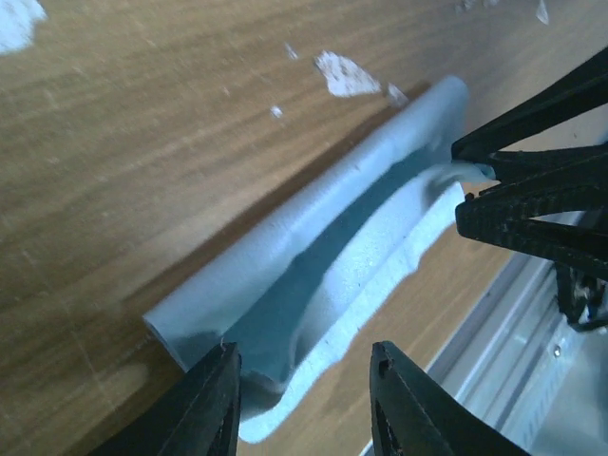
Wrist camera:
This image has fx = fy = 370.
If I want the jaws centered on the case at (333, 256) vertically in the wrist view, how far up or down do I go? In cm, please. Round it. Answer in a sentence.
In the gripper frame, the vertical correction needed to align with the case at (333, 256) is 2cm up.
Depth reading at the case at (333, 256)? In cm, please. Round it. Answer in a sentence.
The camera is separated from the case at (333, 256) by 11cm.
